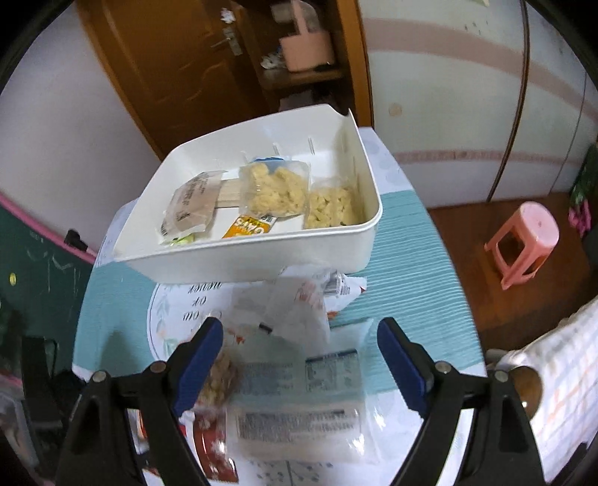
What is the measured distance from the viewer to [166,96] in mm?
947

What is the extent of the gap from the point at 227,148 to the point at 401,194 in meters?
0.29

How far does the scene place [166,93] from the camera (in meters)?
0.93

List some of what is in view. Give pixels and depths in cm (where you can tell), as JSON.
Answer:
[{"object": "white pack", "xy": [299, 407], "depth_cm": 14.7}, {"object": "wooden door", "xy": [179, 63]}, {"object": "bin", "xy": [261, 254], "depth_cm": 19.6}, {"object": "pink stool", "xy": [523, 243]}]

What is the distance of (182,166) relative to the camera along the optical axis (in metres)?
0.36

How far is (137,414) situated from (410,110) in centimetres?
102.1

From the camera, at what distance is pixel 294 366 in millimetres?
172

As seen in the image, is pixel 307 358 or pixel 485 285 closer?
pixel 307 358

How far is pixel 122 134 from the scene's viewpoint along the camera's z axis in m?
0.92

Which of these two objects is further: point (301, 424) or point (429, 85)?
point (429, 85)

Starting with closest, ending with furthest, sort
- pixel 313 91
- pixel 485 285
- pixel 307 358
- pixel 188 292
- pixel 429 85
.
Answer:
pixel 307 358
pixel 188 292
pixel 429 85
pixel 485 285
pixel 313 91

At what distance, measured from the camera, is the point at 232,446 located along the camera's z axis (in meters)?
0.14

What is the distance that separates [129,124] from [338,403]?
5.517 ft

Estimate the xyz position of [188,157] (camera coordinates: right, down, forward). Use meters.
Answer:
(-0.205, -0.184, 0.356)

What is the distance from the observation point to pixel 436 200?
0.98m

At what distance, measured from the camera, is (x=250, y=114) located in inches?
45.57

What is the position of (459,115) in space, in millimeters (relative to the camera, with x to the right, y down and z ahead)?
(606, -538, 583)

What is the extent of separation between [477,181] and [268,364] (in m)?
1.24
